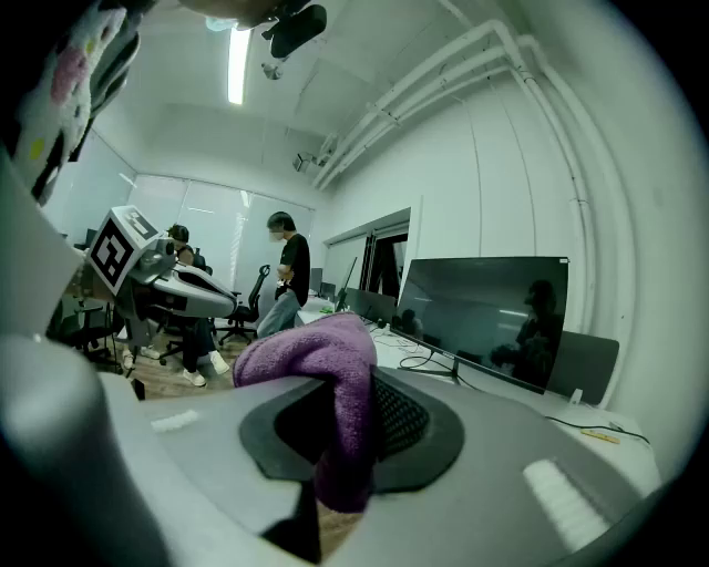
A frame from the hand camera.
Along the viewing direction, how far away is the spot at pixel (x=448, y=306) in mm?
567
Has the cloth at (x=352, y=388) got more than 40 millimeters of space between it and the camera? Reply YES or NO.
YES
how far apart the cloth at (x=352, y=388) and the monitor at (x=482, y=315)
In mm, please.
543
How much distance separates the camera from the monitor at (x=482, y=315) in mm?
448
